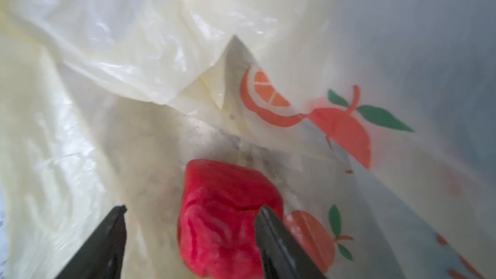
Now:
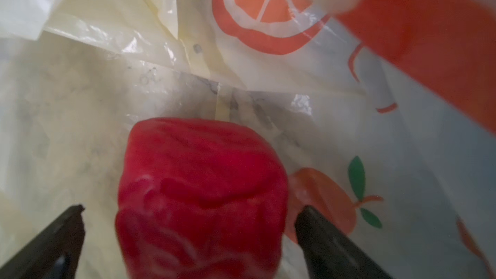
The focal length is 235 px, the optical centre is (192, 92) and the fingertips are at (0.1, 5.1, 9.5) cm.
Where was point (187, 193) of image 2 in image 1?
[228, 200]
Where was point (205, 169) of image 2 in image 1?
[238, 189]
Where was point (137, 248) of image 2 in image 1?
[195, 232]
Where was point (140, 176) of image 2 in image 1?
[200, 188]
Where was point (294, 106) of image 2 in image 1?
[291, 164]
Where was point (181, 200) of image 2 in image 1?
[224, 204]
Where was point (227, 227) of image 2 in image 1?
[248, 223]
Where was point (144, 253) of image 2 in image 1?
[199, 235]
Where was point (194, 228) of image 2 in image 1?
[230, 221]
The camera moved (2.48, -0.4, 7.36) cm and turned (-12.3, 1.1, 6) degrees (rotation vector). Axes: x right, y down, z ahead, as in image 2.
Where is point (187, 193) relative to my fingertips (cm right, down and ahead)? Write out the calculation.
Match in image 1: (228, 200)
Lens distortion: small, but non-square pixels can throw off triangulation
Depth ≈ 8.4 cm
Right of the camera ≈ -0.2 cm
Down from the camera ≈ 3.4 cm
From the fingertips = (right, down, depth) - fingertips = (-0.2, 3.4, 8.4) - (0.1, 5.1, 9.5) = (-0.3, -1.7, -1.1) cm
Would the fingertips close on that exact spot? no
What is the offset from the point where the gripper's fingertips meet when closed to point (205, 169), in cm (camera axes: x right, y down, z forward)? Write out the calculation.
Match in image 1: (238, 189)
Lens distortion: small, but non-square pixels can throw off triangulation
Depth ≈ 8.9 cm
Right of the camera ≈ 0.5 cm
Down from the camera ≈ 2.7 cm
From the fingertips = (right, down, depth) - fingertips = (0.5, 2.7, 8.9) - (0.1, 5.1, 9.5) = (0.4, -2.4, -0.6) cm
Would the fingertips close on that exact spot? no
